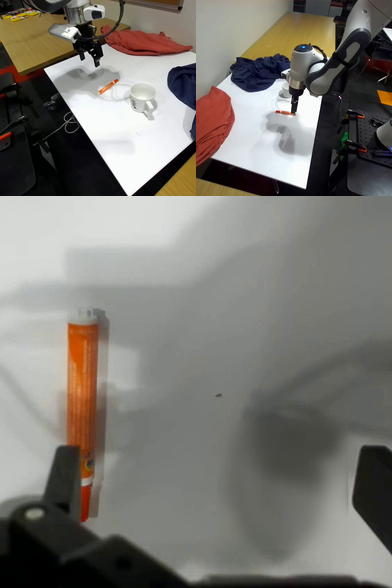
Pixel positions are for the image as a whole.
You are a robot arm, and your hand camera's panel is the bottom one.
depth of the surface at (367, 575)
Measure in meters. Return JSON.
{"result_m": 0.355}
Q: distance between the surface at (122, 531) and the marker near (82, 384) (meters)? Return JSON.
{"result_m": 0.109}
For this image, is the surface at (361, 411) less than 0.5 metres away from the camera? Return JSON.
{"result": true}
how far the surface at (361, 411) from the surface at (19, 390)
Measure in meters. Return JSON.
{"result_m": 0.198}
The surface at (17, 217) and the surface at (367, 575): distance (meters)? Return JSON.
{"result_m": 0.311}
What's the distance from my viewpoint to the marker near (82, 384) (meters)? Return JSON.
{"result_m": 0.273}
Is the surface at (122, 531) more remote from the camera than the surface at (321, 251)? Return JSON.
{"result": true}
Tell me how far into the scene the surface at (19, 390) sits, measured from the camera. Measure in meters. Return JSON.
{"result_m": 0.284}
